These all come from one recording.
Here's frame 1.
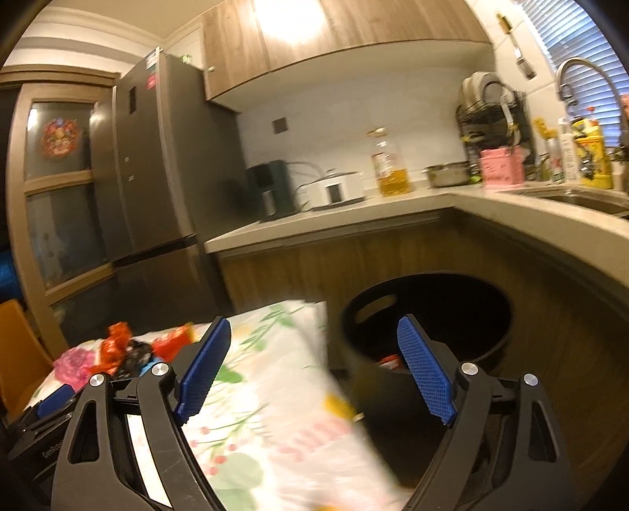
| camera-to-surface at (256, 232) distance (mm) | 925 |
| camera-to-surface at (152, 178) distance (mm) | 823 |
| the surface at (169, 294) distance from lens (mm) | 979 |
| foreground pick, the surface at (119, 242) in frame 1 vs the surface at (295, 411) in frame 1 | surface at (295, 411) in frame 1 |
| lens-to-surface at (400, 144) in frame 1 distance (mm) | 1217 |
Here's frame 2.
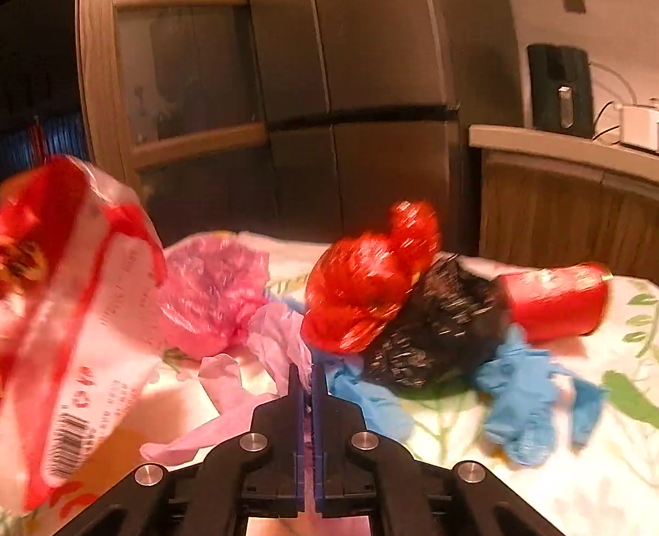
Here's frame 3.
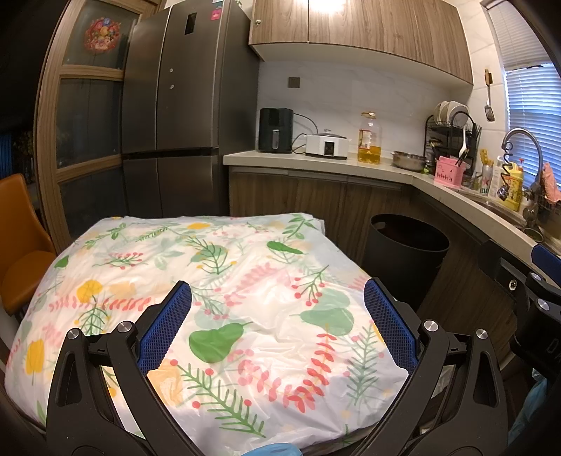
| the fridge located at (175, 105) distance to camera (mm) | 889 |
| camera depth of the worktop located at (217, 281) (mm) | 370 |
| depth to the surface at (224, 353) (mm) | 238 |
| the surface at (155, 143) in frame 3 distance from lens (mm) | 989 |
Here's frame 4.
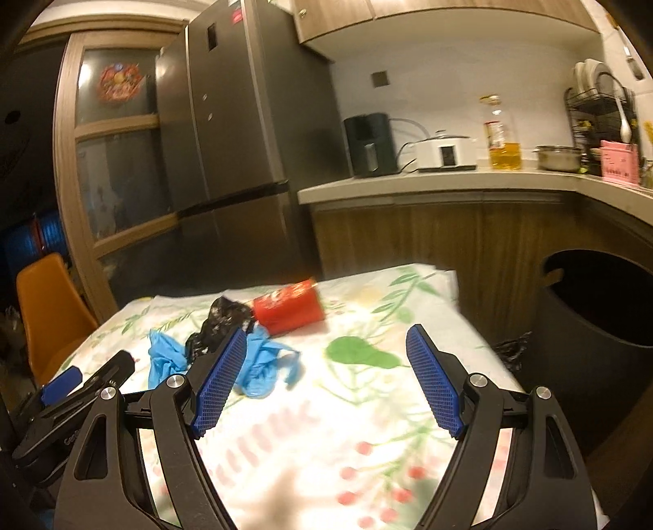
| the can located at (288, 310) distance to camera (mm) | 305 |
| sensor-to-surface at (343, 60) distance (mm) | 1098 |
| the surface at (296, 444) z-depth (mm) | 168 |
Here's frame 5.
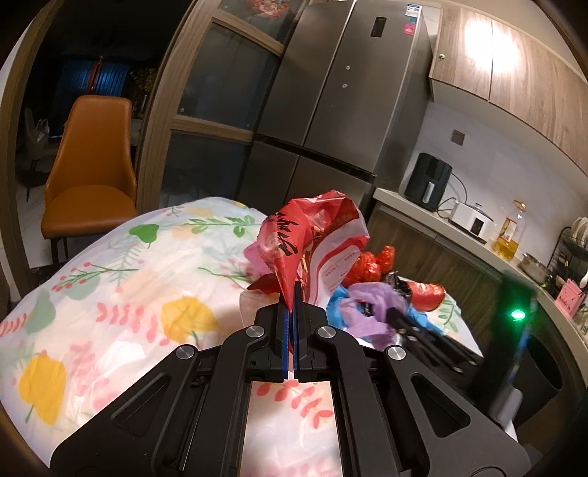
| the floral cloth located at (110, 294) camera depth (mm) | 181 |
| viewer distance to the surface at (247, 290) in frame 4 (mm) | 540 |
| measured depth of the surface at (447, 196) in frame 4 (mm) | 707 |
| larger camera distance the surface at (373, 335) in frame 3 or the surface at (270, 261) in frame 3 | surface at (270, 261) in frame 3 |
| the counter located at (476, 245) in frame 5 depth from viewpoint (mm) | 707 |
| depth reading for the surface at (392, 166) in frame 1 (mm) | 1064 |
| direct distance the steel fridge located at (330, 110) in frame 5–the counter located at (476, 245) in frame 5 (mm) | 880 |
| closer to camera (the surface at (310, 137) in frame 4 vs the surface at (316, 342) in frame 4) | surface at (316, 342) in frame 4 |
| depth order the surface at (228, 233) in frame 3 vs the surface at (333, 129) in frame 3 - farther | surface at (333, 129) in frame 3 |
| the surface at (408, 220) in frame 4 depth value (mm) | 798 |
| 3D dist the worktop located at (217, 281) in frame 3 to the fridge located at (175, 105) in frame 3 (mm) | 975 |
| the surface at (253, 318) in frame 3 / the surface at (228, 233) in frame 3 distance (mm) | 300 |
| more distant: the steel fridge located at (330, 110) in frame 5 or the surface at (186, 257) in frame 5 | steel fridge located at (330, 110) in frame 5 |
